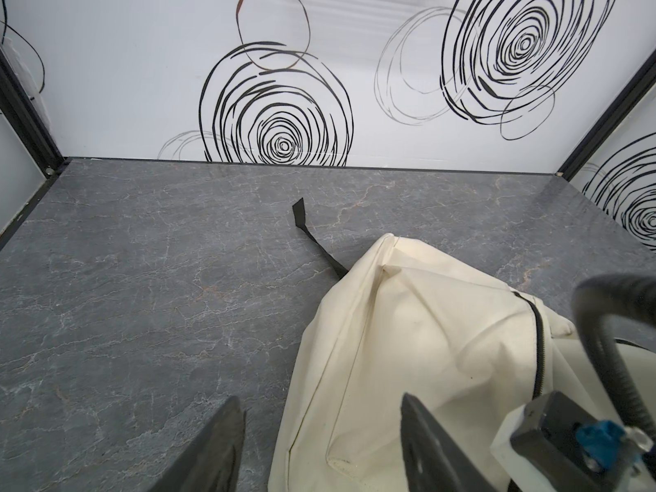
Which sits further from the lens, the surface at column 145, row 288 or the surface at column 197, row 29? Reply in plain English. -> The surface at column 197, row 29 lies farther out.
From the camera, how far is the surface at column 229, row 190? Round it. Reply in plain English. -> Maybe 20 inches.
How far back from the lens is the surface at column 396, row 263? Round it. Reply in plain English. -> 14 inches or so.
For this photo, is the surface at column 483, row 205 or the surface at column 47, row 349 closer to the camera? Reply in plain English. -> The surface at column 47, row 349 is closer.
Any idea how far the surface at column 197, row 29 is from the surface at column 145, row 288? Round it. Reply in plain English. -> It comes to 16 inches.
